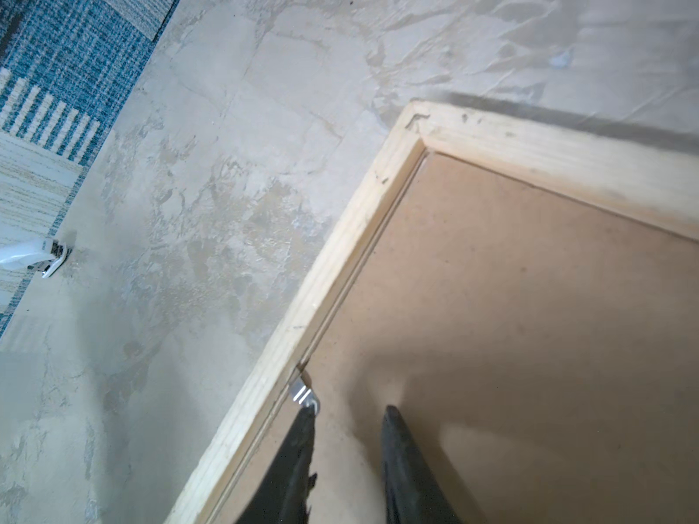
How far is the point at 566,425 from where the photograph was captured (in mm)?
82

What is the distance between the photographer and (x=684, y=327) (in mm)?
75

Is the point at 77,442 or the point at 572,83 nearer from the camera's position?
the point at 572,83

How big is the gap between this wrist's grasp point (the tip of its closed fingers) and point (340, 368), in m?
0.03

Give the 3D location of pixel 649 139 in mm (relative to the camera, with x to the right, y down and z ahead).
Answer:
(95, -36, 94)

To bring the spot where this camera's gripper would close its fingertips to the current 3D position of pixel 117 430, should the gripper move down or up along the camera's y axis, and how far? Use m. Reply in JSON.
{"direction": "down", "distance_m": 0.060}

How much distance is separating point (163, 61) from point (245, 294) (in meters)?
0.35

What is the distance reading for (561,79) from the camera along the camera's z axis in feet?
0.37

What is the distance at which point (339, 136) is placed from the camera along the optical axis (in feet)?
0.55

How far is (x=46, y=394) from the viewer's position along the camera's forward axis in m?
0.28

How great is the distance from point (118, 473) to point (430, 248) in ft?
0.78

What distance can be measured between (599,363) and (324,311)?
9.5 cm

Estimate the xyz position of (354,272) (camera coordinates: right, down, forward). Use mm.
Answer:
(2, 4, 133)

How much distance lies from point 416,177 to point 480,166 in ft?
0.09

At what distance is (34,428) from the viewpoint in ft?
0.91

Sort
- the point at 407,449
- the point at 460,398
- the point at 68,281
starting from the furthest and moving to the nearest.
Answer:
the point at 68,281 > the point at 460,398 > the point at 407,449

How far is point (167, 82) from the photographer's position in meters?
0.33

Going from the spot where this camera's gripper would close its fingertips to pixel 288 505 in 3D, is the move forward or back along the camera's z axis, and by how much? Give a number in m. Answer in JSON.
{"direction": "back", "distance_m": 0.034}

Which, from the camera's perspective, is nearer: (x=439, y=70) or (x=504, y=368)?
(x=504, y=368)

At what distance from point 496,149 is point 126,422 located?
26.7 centimetres

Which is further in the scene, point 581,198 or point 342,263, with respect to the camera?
point 342,263

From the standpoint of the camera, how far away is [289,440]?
78 mm

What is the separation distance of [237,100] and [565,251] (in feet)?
0.81

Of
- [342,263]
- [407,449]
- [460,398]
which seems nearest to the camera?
[407,449]

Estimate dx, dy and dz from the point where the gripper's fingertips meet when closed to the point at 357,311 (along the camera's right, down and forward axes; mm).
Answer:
(5, -30, 32)

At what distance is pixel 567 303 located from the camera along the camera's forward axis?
0.09 meters

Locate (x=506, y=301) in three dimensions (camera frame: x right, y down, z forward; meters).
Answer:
(0.052, 0.012, 0.097)
